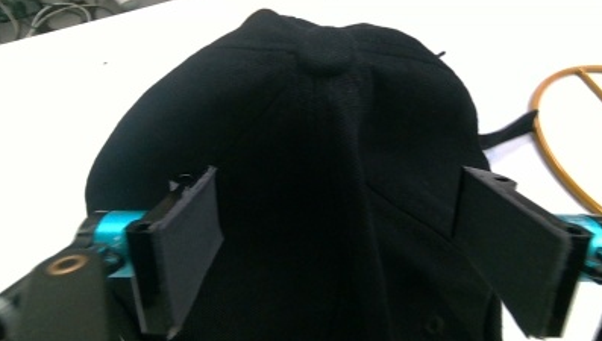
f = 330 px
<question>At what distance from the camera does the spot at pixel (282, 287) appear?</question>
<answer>Somewhere near 100 mm.</answer>
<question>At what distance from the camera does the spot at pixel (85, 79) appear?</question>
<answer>Somewhere near 227 mm.</answer>
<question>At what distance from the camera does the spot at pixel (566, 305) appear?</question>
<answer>Somewhere near 63 mm.</answer>
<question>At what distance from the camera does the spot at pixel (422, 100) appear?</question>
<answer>Somewhere near 98 mm.</answer>
